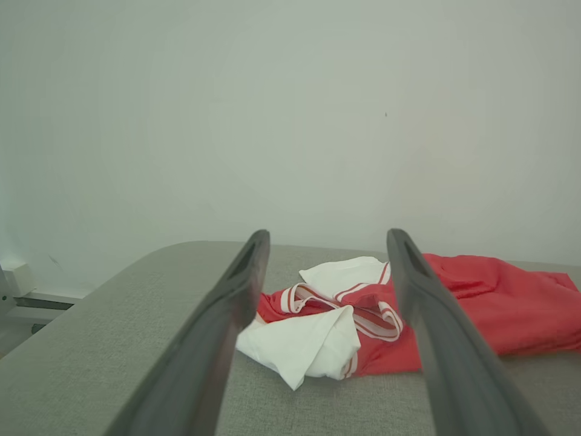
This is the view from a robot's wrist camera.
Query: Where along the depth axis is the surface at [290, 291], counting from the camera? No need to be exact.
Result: About 31 centimeters
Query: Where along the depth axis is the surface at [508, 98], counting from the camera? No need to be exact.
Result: About 54 centimeters
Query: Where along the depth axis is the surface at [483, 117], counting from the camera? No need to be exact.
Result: About 56 centimeters
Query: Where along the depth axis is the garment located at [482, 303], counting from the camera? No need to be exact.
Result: About 32 centimeters
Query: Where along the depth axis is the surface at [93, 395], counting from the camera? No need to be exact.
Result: About 27 centimeters
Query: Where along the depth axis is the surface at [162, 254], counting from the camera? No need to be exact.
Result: About 57 centimeters
